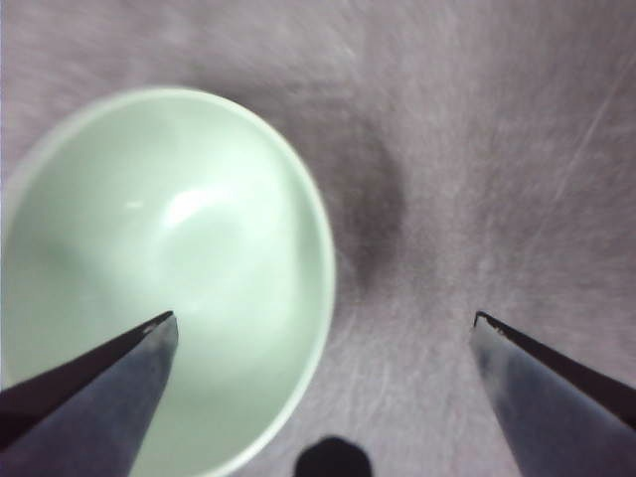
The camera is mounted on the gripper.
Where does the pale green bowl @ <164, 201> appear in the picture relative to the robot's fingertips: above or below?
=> Above.
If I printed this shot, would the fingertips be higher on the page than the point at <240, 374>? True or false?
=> True.
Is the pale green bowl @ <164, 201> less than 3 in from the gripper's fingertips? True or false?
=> False.
